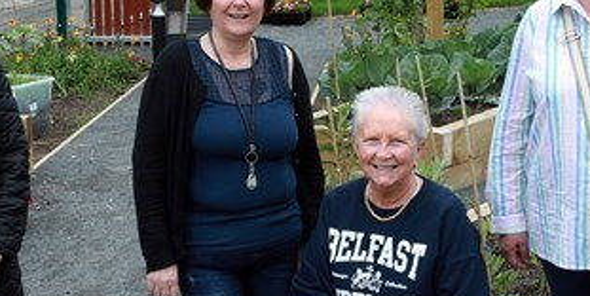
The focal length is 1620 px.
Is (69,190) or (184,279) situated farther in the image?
(69,190)

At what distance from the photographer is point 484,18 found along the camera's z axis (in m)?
15.0

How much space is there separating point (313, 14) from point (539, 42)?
1084 cm

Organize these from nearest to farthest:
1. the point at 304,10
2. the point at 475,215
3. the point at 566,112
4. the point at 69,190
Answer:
the point at 566,112
the point at 475,215
the point at 69,190
the point at 304,10

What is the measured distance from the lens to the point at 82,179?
9.25 meters

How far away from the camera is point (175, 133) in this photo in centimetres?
468

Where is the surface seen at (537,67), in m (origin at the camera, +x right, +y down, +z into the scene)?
(0.70, -0.23, 4.65)

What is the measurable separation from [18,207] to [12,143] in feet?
0.62

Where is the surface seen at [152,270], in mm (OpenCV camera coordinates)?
(-417, 358, 4743)

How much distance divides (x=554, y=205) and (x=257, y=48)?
100 centimetres

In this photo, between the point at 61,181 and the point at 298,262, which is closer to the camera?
the point at 298,262

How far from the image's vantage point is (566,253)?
465cm

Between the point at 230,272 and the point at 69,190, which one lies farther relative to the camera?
the point at 69,190

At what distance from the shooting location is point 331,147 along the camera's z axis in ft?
25.0

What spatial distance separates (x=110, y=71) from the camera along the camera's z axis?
1199cm

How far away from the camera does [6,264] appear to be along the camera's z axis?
473 cm

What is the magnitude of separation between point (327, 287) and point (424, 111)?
1.94 feet

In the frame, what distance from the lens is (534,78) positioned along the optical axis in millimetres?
4666

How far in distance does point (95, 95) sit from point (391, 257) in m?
7.10

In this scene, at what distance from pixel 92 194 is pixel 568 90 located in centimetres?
479

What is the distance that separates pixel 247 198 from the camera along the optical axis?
4747mm

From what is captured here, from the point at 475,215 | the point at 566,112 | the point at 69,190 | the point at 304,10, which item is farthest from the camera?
the point at 304,10

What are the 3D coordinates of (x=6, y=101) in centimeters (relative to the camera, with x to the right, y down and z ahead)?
(-84, -13, 472)
